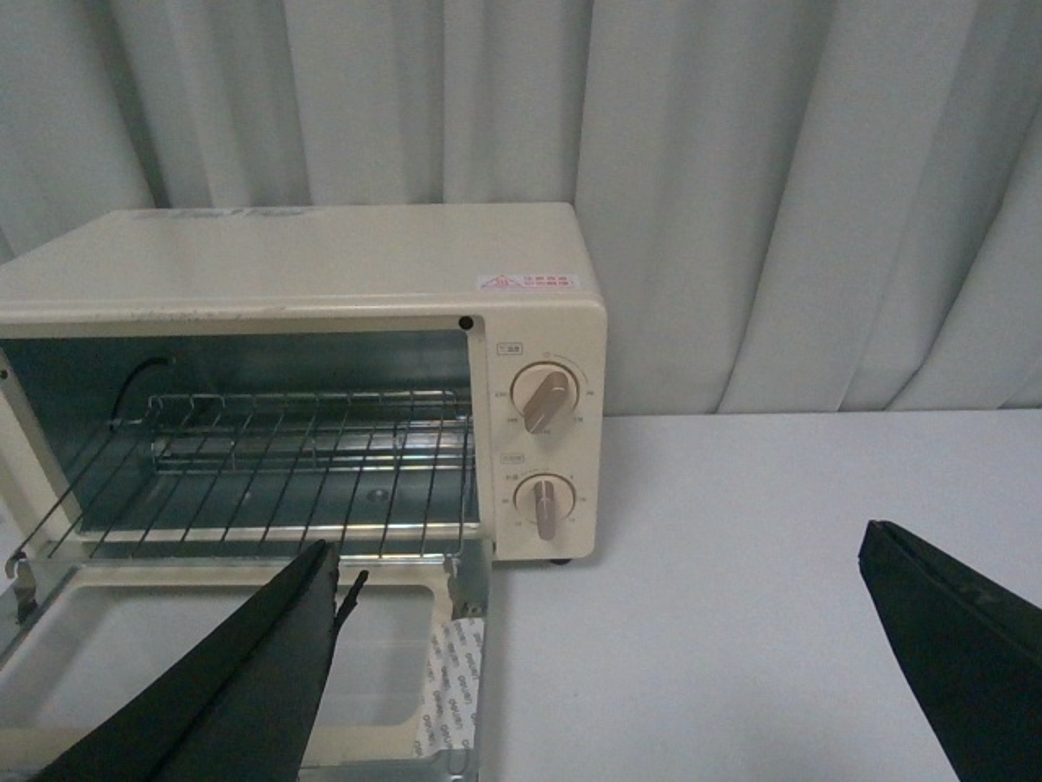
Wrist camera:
object width one of the knobs (inches) ... 1.3
depth to the knobs (inches) ... 13.2
